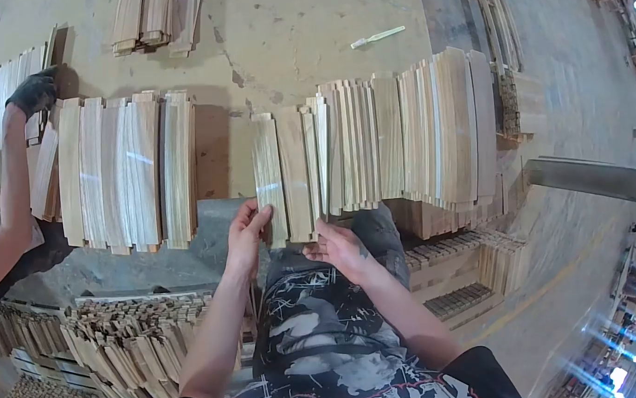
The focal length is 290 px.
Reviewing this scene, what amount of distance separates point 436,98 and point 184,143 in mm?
396

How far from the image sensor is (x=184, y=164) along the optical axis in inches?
15.46

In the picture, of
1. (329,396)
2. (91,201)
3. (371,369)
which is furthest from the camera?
(91,201)

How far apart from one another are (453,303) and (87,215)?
5.567 ft

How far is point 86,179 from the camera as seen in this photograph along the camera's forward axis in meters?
0.334

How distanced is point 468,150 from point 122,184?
0.519 m

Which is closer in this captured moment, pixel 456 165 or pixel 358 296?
pixel 456 165

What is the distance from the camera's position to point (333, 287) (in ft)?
1.707

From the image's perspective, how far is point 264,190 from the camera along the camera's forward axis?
49.4cm

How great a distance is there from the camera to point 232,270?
0.428 meters

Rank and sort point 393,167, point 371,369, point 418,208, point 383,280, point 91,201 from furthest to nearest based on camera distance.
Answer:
point 418,208, point 393,167, point 383,280, point 91,201, point 371,369

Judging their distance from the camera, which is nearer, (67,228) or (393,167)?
(67,228)

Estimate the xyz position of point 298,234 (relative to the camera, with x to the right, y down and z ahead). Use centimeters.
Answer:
(-3.4, 6.3, 50.5)

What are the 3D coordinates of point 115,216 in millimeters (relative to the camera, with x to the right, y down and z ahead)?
(-306, 31, 356)

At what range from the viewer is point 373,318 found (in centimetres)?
44.5

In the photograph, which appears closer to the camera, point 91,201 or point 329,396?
point 329,396

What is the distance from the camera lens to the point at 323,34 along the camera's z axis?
1.665ft

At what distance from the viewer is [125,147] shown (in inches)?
13.69

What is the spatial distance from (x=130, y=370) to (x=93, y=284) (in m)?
0.665

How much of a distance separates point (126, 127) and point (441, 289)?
146.5cm

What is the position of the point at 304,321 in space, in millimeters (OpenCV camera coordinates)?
(-17, 198, 432)

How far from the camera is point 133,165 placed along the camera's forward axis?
354mm

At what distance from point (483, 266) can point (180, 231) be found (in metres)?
1.527
